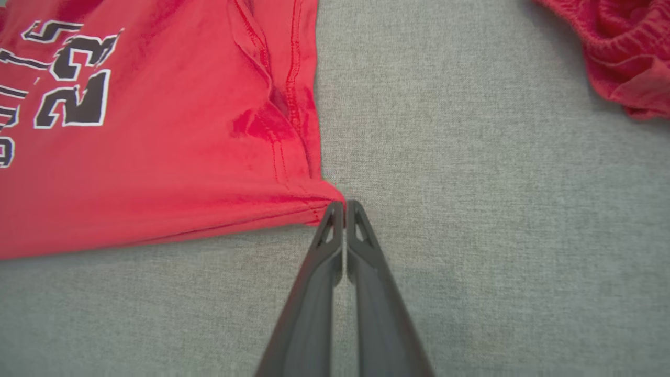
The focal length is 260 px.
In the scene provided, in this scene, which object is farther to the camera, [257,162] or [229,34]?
[229,34]

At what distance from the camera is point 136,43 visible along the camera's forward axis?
0.613 ft

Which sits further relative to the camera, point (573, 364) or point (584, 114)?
point (584, 114)

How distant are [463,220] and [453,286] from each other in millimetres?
33

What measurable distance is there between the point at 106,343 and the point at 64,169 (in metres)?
0.121

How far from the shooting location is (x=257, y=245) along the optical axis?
0.144m

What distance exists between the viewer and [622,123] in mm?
128

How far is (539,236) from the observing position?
122 millimetres

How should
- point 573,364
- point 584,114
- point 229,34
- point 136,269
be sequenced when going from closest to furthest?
point 573,364
point 584,114
point 136,269
point 229,34

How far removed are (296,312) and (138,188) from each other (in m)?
0.151

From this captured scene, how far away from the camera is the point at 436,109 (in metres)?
0.146

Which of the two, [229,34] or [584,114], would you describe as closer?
[584,114]

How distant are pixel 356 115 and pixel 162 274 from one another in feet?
0.489

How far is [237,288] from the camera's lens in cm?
14.2

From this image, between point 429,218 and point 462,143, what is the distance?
0.045 metres

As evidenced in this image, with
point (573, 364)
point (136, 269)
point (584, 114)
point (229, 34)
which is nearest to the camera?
point (573, 364)

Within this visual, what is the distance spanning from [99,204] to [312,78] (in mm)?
160

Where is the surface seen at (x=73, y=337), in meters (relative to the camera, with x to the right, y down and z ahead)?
(-0.172, 0.099, 0.159)

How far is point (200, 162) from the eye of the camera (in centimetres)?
15.6

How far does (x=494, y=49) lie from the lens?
0.493 feet

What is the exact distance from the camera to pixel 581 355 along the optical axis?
0.356 feet

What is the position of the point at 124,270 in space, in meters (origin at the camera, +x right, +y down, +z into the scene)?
(-0.132, 0.052, 0.157)

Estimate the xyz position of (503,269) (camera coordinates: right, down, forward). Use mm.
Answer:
(81, 39, 122)
